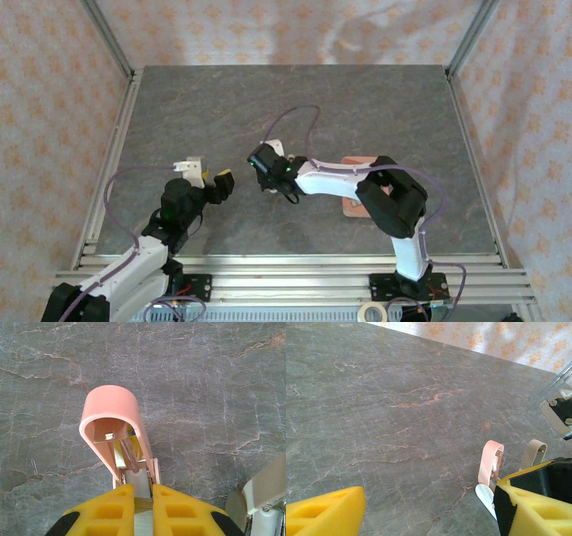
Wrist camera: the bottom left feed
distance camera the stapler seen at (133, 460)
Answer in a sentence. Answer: The depth of the stapler seen at (133, 460) is 3.7 in.
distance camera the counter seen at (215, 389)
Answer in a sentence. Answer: The depth of the counter seen at (215, 389) is 5.0 in.
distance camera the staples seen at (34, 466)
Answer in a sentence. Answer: The depth of the staples seen at (34, 466) is 5.3 in.
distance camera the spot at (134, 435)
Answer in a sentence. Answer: The depth of the spot at (134, 435) is 3.0 in.
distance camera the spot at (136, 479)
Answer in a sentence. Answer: The depth of the spot at (136, 479) is 4.1 in.
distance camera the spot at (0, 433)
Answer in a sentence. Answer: The depth of the spot at (0, 433) is 5.5 in.
